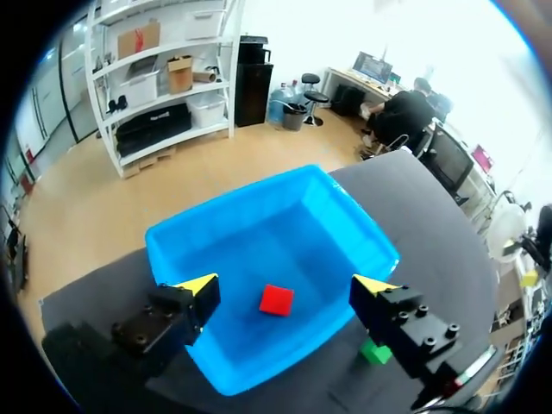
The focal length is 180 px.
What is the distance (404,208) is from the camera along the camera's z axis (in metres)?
0.34

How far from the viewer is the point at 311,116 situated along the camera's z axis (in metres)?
2.00

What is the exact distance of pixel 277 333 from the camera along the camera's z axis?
169 mm

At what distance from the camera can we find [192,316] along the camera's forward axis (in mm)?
66

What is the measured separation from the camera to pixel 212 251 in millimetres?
210

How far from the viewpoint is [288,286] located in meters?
0.20

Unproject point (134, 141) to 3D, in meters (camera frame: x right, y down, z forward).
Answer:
(-1.195, -0.553, 1.006)

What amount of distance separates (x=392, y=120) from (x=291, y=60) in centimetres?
128.0

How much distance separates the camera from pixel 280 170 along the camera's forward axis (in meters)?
1.40

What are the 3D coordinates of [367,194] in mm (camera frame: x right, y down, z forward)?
(166, -33, 334)

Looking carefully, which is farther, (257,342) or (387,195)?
(387,195)

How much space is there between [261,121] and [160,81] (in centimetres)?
114.6

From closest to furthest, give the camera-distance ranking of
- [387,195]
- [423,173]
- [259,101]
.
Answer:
[387,195] → [423,173] → [259,101]

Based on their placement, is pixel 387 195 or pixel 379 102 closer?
pixel 387 195

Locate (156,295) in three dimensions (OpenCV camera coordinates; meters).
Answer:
(-0.058, 0.038, 0.061)

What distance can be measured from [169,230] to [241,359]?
0.15 meters

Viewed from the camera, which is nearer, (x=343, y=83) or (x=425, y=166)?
(x=425, y=166)

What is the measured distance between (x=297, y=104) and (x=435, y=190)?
1681 mm

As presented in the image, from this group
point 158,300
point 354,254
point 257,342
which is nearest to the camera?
point 158,300

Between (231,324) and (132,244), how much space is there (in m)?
1.10

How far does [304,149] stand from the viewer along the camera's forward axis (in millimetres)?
1631

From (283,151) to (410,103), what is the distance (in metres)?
1.29

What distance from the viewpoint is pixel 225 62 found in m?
1.15
